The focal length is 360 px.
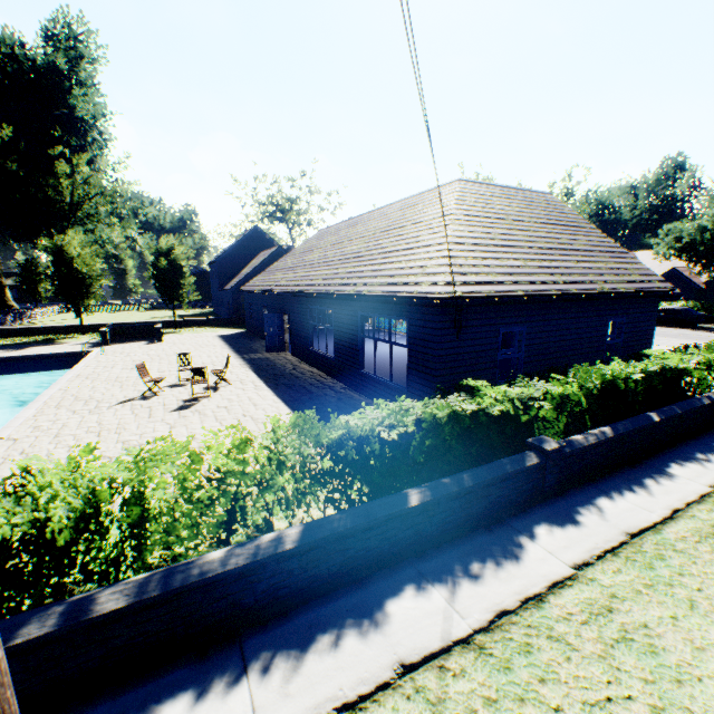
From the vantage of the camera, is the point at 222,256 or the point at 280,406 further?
the point at 222,256

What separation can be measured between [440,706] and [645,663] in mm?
2110

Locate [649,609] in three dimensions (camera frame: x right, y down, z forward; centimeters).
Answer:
(332, 286, 404)

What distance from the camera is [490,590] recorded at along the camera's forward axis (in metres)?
4.32

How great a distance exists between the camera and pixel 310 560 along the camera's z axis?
4320 mm

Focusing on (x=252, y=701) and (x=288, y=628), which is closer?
(x=252, y=701)

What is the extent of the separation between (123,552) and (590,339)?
42.3ft

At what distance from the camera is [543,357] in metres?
10.5

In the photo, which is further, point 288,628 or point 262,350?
point 262,350

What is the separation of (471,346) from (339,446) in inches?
214

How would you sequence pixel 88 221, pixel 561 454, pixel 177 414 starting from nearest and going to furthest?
pixel 561 454, pixel 177 414, pixel 88 221

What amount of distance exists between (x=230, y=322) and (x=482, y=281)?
30.1 meters

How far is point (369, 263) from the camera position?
13.0m

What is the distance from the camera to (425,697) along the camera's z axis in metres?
3.21

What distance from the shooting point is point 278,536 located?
4.21 m

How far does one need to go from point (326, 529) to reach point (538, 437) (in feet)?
13.8

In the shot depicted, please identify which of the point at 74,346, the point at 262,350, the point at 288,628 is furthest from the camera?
the point at 74,346

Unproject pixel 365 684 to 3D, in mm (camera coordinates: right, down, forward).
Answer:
(78, 3049, 3324)

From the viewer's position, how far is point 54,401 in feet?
39.6

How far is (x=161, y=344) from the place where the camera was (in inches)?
938

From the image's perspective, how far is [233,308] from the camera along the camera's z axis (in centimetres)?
3669

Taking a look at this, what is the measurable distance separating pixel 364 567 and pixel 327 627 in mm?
928

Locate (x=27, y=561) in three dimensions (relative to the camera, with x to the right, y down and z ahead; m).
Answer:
(-3.28, 2.03, 3.55)
